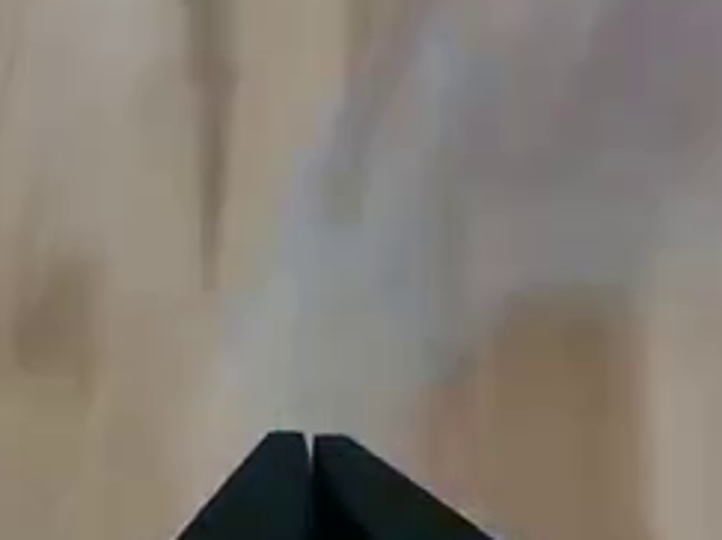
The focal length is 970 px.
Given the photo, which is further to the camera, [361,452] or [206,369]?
[206,369]

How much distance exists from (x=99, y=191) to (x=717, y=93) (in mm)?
154

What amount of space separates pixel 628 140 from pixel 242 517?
18.7 centimetres

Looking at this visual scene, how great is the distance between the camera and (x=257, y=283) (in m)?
0.23

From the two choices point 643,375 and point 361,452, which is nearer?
point 361,452

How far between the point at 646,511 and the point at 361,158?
0.10m

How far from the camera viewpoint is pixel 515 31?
25.3cm

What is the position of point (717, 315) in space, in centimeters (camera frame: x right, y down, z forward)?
(8.1, 1.1, 23.4)

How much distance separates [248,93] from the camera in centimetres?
24.7

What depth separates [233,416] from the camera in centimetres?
22.3

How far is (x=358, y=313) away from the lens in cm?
23.1

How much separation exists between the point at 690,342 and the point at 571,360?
0.03 meters

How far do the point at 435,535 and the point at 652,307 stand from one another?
0.17 meters

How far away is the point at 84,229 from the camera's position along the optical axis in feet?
0.77

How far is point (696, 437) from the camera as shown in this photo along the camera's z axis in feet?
0.74

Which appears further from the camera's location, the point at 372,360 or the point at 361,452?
the point at 372,360

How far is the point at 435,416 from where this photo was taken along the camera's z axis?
0.23m

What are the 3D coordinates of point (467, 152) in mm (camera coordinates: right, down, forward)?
(25, -28, 244)

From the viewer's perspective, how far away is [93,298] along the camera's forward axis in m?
0.23

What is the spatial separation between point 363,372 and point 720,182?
96mm

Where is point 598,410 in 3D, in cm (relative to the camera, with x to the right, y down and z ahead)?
(5.3, 3.2, 22.7)
